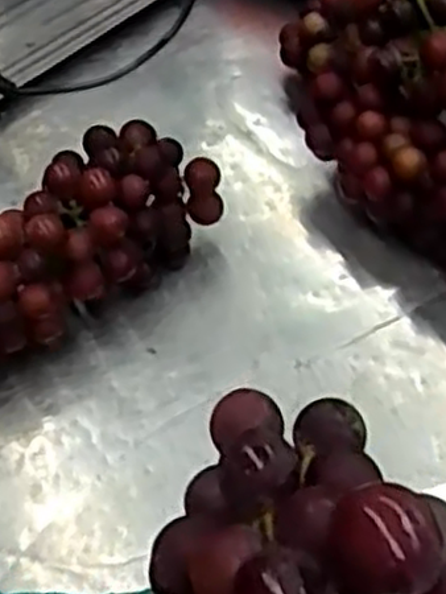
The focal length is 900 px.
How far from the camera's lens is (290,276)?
2.173 ft

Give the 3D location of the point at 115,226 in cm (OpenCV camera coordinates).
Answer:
(-7.3, -4.9, 61.5)

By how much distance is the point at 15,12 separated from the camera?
0.757 meters

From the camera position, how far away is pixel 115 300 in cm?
67.6

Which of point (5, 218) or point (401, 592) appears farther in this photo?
point (5, 218)

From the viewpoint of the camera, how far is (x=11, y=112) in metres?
0.799

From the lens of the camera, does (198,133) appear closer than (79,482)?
No

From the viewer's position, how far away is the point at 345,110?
26.05 inches

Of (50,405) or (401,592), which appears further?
(50,405)

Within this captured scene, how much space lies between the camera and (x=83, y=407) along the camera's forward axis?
2.017ft

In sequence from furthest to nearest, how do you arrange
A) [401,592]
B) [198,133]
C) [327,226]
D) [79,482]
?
[198,133] → [327,226] → [79,482] → [401,592]

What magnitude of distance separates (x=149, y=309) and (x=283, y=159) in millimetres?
184

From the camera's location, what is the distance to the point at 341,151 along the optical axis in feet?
2.191

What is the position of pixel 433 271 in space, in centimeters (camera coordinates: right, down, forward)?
(15.5, -2.0, 66.7)

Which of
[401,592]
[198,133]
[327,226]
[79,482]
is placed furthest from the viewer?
[198,133]

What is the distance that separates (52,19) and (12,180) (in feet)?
0.500

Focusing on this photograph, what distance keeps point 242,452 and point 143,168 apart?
0.389 metres

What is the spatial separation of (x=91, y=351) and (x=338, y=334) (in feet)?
0.569

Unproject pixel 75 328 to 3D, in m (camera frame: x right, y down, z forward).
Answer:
(-0.107, 0.022, 0.658)

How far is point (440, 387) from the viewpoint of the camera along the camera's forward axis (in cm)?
60.4

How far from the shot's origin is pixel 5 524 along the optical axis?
56.9 cm

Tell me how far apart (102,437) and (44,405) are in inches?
2.12

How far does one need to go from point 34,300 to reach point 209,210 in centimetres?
14.8
